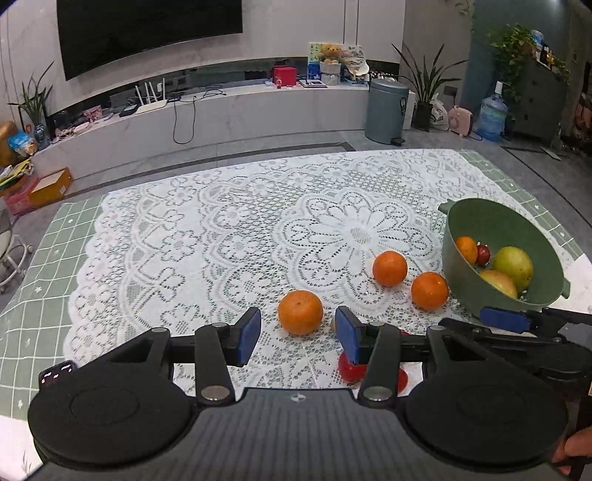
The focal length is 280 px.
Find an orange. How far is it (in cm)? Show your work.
Position in the image: (300, 308)
Endpoints: (278, 312), (323, 312)
Size in pixels = 323 − 278 = 45 px
Physical size ≈ 4.6 cm
Depth = focal length × physical size / size in pixels = 280 × 4.6 / 45 = 28.6 cm
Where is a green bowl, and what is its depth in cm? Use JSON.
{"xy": [492, 224], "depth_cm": 35.5}
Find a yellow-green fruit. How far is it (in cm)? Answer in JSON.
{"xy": [498, 279], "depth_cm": 26.7}
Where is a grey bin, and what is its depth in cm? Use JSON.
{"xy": [387, 97], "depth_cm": 142.9}
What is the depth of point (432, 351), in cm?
7.8
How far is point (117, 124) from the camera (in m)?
1.29
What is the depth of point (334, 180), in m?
0.51
